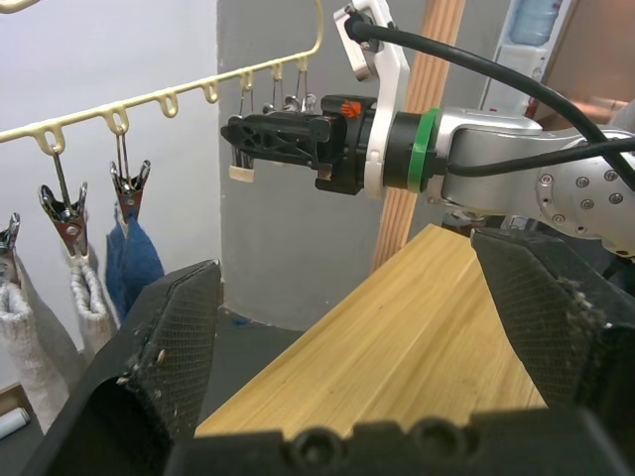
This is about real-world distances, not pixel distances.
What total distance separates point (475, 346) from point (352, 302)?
0.447 ft

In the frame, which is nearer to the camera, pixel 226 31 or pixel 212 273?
pixel 212 273

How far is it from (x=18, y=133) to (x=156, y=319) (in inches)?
6.97

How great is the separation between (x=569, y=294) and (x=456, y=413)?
0.31 meters

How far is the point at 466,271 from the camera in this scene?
1.748 feet

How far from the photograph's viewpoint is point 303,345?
379 mm

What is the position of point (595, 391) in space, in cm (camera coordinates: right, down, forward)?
(4.5, 2.5, 6.3)

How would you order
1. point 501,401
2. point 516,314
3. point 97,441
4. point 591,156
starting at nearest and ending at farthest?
point 97,441, point 516,314, point 591,156, point 501,401

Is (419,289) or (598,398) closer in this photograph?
(598,398)

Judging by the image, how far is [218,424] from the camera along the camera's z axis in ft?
0.97

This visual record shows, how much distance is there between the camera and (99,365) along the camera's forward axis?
0.06 metres

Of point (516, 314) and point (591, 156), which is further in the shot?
point (591, 156)

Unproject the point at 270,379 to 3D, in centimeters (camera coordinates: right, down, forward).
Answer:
(-4.2, 12.5, 34.1)

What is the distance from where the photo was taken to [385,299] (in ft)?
1.50

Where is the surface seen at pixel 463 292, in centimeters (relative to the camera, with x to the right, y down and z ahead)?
(18.0, 6.9, 48.6)

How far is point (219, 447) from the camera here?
55 mm

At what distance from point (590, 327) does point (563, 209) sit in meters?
0.16

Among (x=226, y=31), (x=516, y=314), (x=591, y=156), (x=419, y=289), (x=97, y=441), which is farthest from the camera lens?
(x=226, y=31)

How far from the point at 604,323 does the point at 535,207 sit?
0.17m

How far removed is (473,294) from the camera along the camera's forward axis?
0.48 m

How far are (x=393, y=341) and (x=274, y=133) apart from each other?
0.26 metres

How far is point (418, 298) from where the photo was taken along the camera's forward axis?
463 mm

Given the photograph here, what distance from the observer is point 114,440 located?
6.2 cm
